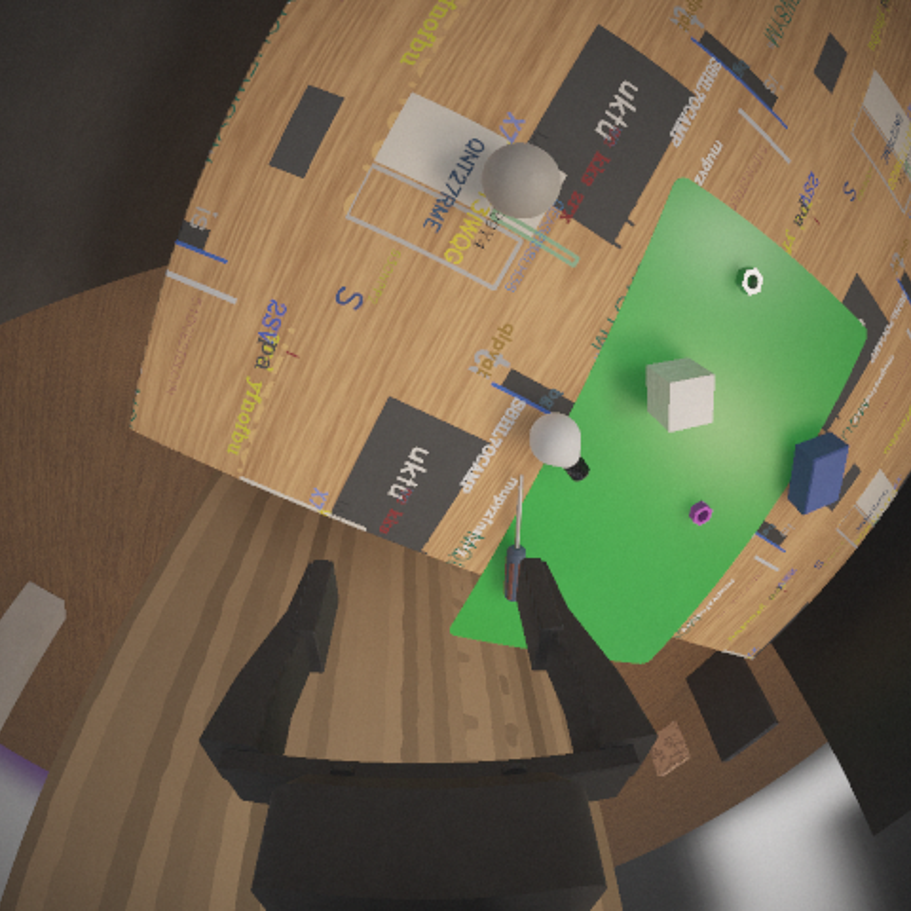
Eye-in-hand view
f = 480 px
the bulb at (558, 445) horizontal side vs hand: right
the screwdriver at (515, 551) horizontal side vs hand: right
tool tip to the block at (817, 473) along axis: 5.1 inches
